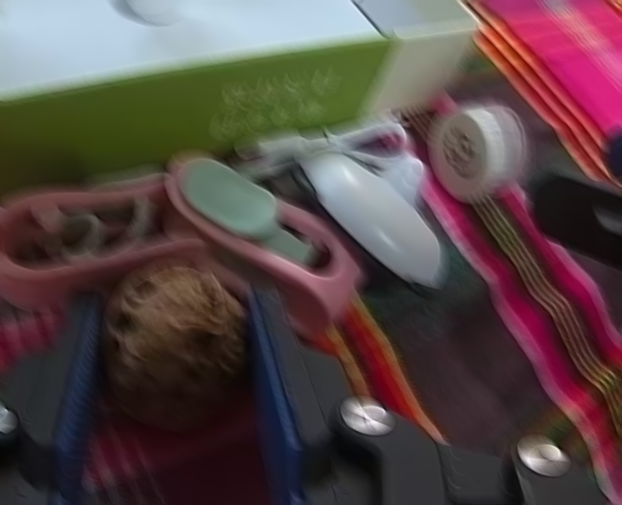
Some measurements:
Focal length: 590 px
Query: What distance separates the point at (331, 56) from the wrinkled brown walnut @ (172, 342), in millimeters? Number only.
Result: 82
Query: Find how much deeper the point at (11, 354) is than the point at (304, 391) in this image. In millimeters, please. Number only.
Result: 23
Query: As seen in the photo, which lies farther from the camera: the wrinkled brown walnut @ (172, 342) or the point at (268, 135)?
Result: point at (268, 135)
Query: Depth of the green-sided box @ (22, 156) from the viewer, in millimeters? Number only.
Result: 117
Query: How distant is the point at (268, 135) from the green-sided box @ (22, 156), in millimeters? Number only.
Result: 66
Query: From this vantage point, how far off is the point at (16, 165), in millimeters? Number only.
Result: 119
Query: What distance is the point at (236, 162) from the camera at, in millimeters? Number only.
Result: 139
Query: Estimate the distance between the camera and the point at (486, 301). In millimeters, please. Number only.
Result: 158
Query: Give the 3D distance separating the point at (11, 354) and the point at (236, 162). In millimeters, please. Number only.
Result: 69
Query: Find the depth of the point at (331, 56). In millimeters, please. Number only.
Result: 142
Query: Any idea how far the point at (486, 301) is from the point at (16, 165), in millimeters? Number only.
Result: 125
